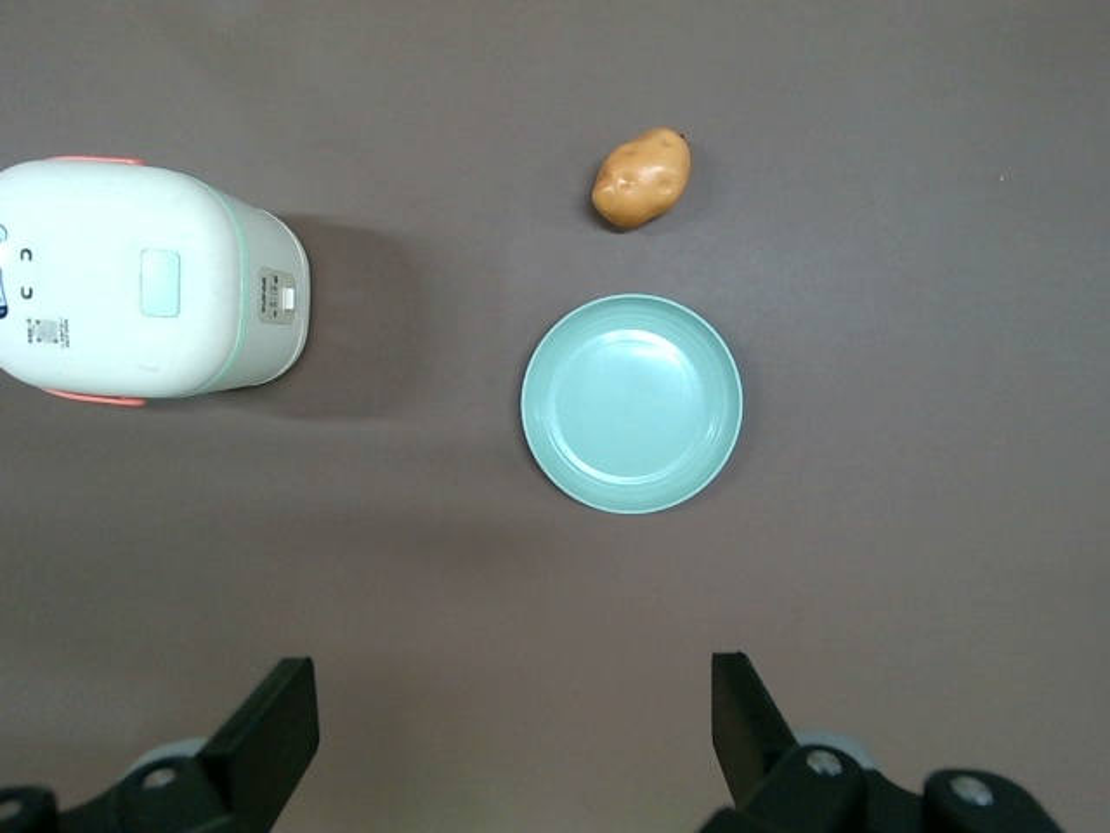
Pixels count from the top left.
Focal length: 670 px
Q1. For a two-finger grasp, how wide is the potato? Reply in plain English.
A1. About 0.087 meters, judging by the image.

